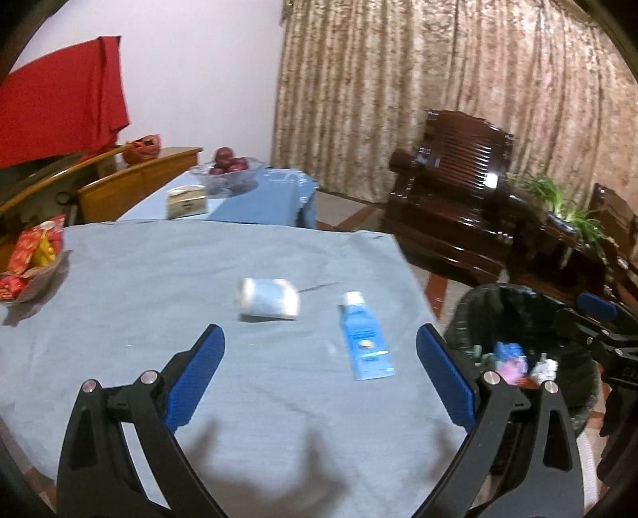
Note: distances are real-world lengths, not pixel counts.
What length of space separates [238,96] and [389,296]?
2.22m

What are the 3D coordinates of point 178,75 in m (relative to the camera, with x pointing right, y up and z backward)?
(-1.029, 1.347, -1.154)

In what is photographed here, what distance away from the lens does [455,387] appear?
68 millimetres

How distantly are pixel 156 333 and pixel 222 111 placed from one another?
2.06 metres

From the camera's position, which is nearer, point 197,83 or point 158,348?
point 158,348

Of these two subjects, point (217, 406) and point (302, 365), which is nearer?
point (217, 406)

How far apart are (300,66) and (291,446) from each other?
8.955 feet

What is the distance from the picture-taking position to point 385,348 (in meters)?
0.30

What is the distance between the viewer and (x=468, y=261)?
119.0 cm

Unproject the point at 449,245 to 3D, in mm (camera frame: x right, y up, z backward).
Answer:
(702, 92, -1220)

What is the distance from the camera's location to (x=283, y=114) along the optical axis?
87.85 inches

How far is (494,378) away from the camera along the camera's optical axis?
61 millimetres

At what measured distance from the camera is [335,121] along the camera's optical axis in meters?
2.02

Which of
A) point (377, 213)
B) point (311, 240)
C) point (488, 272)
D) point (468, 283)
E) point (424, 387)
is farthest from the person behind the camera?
point (377, 213)

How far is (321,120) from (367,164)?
0.62m

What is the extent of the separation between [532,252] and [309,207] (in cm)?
138.3

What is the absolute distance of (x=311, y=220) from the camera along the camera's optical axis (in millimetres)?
1213

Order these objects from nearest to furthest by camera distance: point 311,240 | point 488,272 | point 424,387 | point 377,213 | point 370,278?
point 424,387
point 370,278
point 311,240
point 488,272
point 377,213

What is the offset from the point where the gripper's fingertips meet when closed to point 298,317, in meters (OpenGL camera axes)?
(-0.033, -0.044, -0.210)

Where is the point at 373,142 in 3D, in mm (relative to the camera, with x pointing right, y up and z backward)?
(469, 1065, -1980)

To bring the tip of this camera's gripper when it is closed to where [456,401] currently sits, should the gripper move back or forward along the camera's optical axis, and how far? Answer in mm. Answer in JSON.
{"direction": "back", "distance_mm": 66}

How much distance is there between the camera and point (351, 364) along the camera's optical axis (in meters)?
0.28

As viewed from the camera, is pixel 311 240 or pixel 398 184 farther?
pixel 398 184

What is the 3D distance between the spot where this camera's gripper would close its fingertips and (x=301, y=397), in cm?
16.1

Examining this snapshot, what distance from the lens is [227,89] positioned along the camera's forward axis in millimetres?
1604

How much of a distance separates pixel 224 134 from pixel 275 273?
1.96m

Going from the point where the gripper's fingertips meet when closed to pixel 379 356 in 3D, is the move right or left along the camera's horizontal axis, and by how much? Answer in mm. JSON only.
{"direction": "right", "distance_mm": 74}
